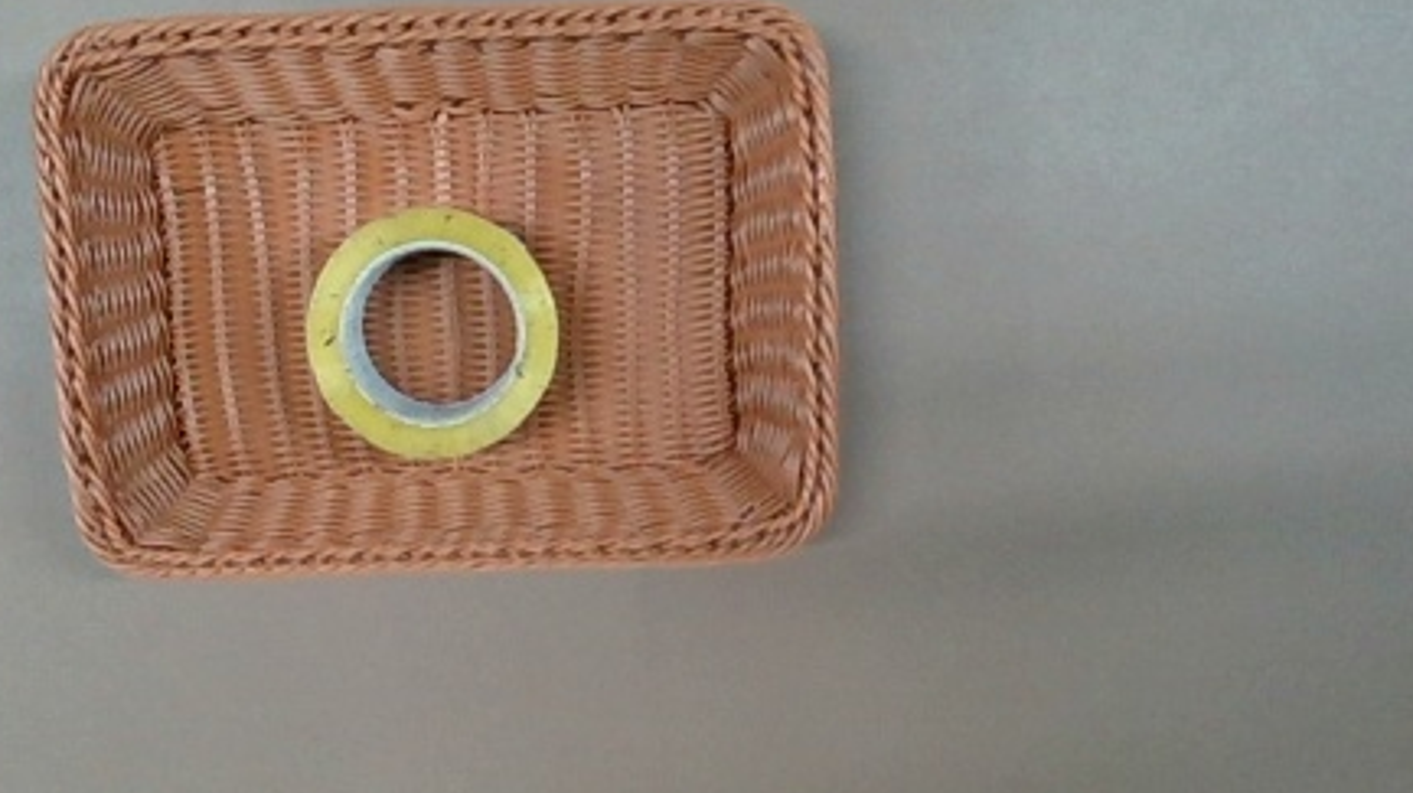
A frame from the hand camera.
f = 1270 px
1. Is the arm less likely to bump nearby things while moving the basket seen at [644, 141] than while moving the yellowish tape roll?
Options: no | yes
no
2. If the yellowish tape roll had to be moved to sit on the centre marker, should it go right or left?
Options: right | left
right
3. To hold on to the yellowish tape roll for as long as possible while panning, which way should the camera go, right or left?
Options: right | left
left
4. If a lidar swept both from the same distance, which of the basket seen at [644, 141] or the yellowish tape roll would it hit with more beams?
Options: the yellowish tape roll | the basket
the basket
